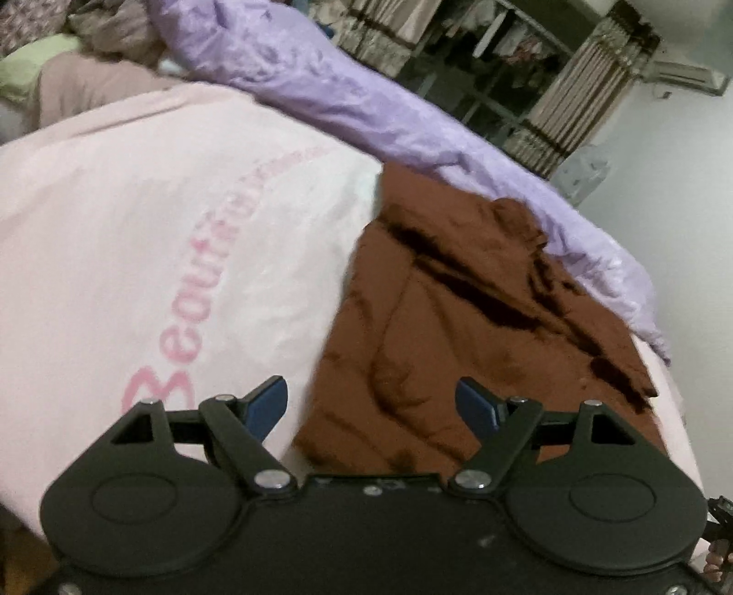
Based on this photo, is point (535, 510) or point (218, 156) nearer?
point (535, 510)

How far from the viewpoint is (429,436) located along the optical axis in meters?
0.200

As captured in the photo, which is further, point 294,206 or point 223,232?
point 294,206

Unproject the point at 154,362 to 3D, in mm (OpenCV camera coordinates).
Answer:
(-114, 34, 147)

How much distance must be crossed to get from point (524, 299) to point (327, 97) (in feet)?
1.571

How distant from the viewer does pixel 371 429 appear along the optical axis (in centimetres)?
18.8

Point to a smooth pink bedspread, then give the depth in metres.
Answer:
(115,238), 0.179 metres

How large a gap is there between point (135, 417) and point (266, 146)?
15.57 inches

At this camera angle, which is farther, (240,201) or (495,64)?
(495,64)

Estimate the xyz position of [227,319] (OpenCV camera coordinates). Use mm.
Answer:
(-89, 13, 192)

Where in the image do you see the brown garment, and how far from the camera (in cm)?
(458, 330), 27.9 cm

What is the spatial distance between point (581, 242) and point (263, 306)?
2.636 ft

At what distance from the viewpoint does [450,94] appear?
9.899 feet

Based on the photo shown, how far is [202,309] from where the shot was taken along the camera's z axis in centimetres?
18.7

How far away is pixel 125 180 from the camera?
0.718ft

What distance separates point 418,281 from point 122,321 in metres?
0.240

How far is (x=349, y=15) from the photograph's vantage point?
169.8 cm

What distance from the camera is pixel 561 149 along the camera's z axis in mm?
2208

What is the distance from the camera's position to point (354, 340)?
224 mm
